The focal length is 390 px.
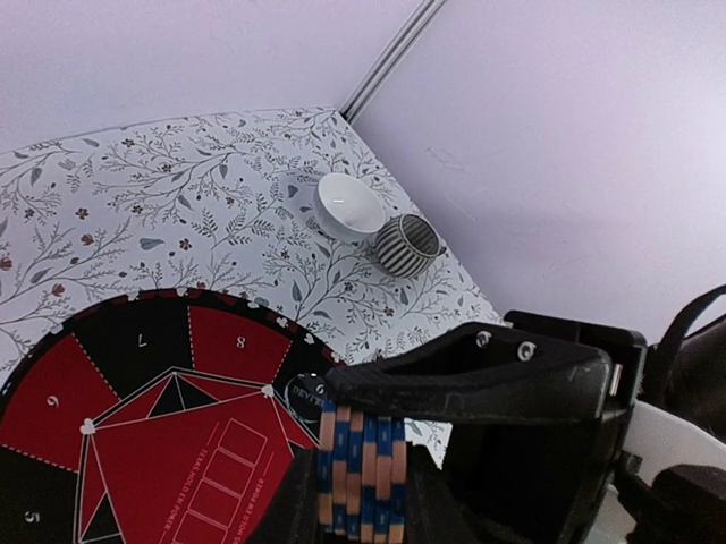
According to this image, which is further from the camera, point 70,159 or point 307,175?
point 307,175

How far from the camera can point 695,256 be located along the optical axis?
20.66 inches

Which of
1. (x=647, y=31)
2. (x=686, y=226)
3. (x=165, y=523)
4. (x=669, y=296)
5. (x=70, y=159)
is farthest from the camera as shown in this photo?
(x=669, y=296)

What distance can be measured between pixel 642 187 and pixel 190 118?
800mm

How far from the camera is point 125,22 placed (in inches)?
13.49

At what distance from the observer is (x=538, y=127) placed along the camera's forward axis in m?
0.650

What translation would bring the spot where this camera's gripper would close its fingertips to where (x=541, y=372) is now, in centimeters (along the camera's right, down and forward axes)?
(4.9, -2.3, 0.1)

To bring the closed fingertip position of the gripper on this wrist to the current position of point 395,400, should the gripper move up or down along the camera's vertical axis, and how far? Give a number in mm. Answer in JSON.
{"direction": "up", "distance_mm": 19}

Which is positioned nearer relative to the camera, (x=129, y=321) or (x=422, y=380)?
(x=422, y=380)

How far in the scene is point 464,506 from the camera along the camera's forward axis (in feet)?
0.365

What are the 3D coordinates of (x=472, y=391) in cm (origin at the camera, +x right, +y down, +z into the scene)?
(2.9, 3.2, 9.2)

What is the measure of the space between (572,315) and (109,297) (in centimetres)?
80.6

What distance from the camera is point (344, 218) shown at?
2.054 feet

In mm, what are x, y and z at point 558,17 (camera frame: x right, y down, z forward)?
(366, -460, 544)

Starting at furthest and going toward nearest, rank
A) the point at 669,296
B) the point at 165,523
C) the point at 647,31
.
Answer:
the point at 669,296, the point at 647,31, the point at 165,523

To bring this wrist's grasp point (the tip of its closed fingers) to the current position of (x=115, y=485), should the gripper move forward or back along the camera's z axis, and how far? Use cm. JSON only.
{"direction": "forward", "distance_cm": 17.6}

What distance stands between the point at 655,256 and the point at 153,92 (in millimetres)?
894

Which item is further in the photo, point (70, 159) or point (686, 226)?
point (686, 226)

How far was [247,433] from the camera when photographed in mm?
375

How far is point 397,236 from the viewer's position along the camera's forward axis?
589mm

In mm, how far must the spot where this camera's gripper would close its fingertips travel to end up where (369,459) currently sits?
17

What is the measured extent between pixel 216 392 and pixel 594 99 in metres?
0.747

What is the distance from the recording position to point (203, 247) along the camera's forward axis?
18.41 inches

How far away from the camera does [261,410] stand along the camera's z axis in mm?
398

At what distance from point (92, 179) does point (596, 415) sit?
0.551 m

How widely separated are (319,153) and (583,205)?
1.692 ft

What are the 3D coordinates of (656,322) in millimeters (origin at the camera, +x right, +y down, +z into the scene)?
(587, 109, 606)
